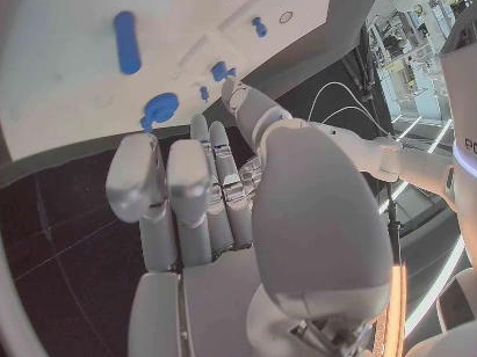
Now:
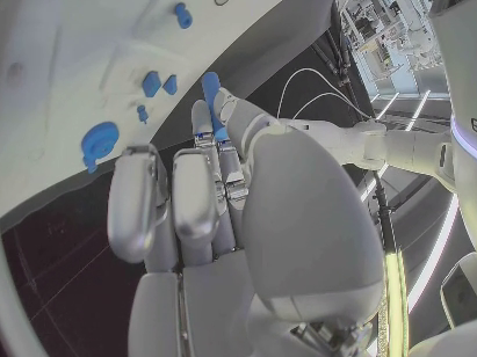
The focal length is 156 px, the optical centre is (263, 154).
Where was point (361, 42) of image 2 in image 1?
[387, 60]
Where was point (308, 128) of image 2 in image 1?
[334, 133]
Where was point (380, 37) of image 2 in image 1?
[406, 58]
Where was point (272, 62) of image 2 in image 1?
[305, 70]
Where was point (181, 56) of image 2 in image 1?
[244, 55]
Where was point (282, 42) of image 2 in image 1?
[317, 55]
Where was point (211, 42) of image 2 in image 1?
[267, 48]
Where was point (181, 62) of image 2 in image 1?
[241, 59]
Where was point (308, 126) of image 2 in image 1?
[334, 132]
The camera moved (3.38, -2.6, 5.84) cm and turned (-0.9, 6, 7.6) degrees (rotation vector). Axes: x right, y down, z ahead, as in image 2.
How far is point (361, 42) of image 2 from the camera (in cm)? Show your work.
Same point in image 1: (387, 60)
Lens distortion: too large to triangulate
Depth ~ 243.4 cm
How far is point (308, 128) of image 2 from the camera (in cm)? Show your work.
Same point in image 1: (334, 133)
Lens distortion: small
Without the rotation = (334, 133) rotated by (0.9, -6, -7.6) degrees = (312, 124)
Disparity in x = 312 - 308 = 4 px, too small to triangulate
Depth ~ 31.7 cm
